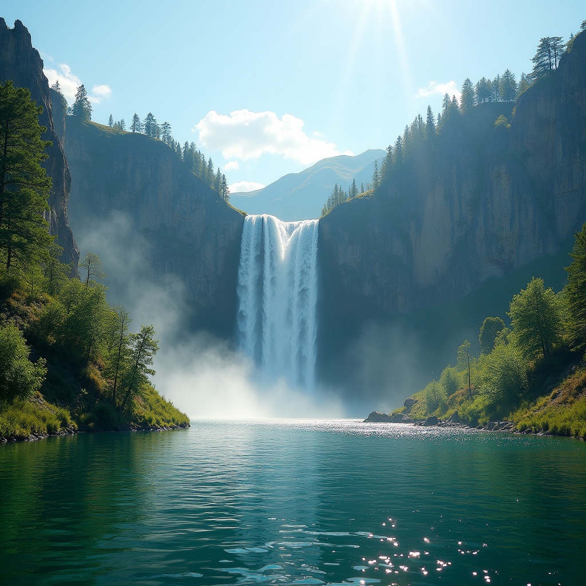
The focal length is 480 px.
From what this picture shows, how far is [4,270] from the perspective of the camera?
43.2m

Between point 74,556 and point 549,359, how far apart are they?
197 ft

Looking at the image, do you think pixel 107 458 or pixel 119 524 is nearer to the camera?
pixel 119 524

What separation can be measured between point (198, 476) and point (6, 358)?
1854cm

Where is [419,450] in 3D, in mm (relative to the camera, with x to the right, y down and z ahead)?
(9250, 11516, 34906)

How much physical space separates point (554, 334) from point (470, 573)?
2246 inches

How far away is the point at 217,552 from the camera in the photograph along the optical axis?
407 inches

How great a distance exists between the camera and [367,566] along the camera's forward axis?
31.1 feet

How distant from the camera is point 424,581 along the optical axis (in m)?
8.66

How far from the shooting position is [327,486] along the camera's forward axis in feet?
63.1

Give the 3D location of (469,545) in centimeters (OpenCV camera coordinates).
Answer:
(410, 586, 1106)

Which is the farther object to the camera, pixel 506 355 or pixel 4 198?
pixel 506 355

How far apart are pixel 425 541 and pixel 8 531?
987cm

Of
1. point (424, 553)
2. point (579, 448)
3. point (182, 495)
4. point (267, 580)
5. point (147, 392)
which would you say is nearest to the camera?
point (267, 580)

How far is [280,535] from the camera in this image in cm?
1176

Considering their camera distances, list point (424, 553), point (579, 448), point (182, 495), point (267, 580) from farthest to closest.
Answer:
point (579, 448), point (182, 495), point (424, 553), point (267, 580)

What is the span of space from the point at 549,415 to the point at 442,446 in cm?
1574

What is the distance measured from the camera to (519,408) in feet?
185

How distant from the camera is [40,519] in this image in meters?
12.5

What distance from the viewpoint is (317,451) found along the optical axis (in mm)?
33562

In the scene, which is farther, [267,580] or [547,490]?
[547,490]

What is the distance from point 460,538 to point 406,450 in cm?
2396

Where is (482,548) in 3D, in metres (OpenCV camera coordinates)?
(4.29, 5.79, 10.79)
